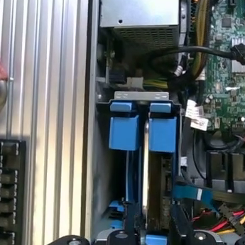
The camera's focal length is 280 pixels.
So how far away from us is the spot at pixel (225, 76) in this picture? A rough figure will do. 34 cm
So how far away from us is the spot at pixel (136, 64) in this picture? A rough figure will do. 34 cm
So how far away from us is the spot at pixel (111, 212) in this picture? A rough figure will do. 27 cm
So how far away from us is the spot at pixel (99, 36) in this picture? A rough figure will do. 23 cm
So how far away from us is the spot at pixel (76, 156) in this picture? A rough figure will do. 41 cm
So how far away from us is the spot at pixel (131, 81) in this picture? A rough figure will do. 28 cm
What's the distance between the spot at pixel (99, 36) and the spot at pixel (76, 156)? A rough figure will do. 22 cm
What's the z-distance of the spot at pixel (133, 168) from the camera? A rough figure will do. 25 cm
